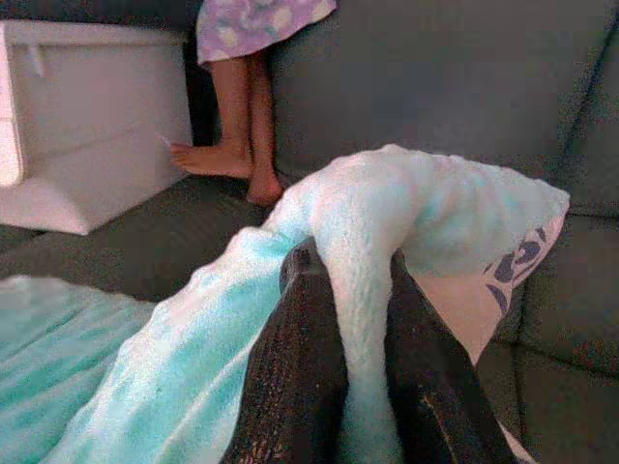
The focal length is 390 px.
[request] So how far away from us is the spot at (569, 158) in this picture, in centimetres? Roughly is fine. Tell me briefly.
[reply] Around 55 centimeters.
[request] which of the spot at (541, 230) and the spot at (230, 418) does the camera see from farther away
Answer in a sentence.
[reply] The spot at (541, 230) sits farther back.
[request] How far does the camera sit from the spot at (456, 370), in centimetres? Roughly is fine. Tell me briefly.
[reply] Estimated at 6 centimeters.
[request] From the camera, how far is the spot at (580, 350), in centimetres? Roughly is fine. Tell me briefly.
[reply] 57 centimeters, roughly.
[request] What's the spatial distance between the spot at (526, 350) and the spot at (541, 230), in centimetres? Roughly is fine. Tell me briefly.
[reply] Just about 56 centimeters.
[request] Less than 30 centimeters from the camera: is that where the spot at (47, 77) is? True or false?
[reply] False.
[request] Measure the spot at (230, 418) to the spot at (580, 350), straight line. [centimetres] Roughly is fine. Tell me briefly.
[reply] Looks like 66 centimeters.
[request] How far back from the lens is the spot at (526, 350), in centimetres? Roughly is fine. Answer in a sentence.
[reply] The spot at (526, 350) sits about 61 centimeters away.
